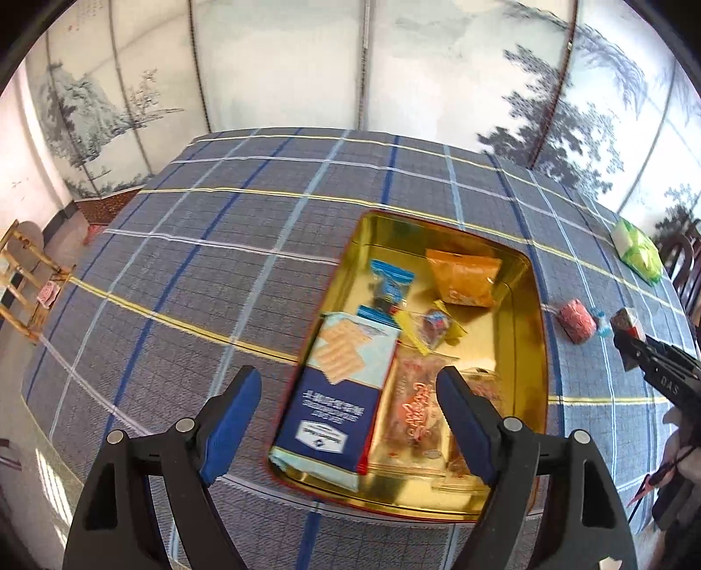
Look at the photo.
Prompt: How far is the red-walled gold-lined tin at (537, 351) to the point at (537, 116)? Reply in plain English.
Response: From the red-walled gold-lined tin at (537, 351) to the point at (537, 116) it is 65.9 cm.

Prompt: Say whether the red-walled gold-lined tin at (537, 351) is located less than 30 cm from the camera that shot this. True or false?
Response: true

Prompt: Does the camera see the point at (537, 116) from a shorter distance than the point at (309, 202)? True or false?
Response: false

Prompt: Report the depth value at the point at (480, 323). Reply in plain English.
Response: From the viewpoint of this photo, the point at (480, 323) is 23.7 cm away.

Prompt: In this picture, how far from the camera is the point at (396, 451)? Reply in plain English.
Response: The point at (396, 451) lies at roughly 16.2 cm from the camera.

Prompt: What is the distance between the camera and the point at (396, 397)? Reply in plain English.
Response: Seen from the camera, the point at (396, 397) lies at a depth of 17.8 cm.

